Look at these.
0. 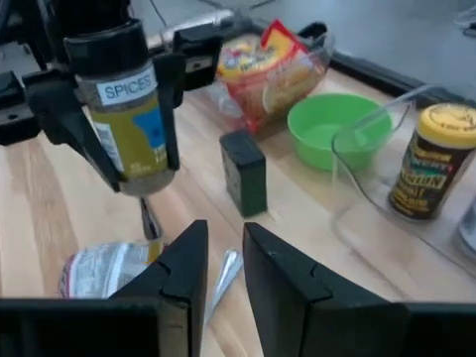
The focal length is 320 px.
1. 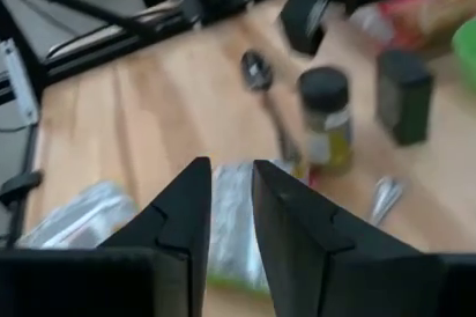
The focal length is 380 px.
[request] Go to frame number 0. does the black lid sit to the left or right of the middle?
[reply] left
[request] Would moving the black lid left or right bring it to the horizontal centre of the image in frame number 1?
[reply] left
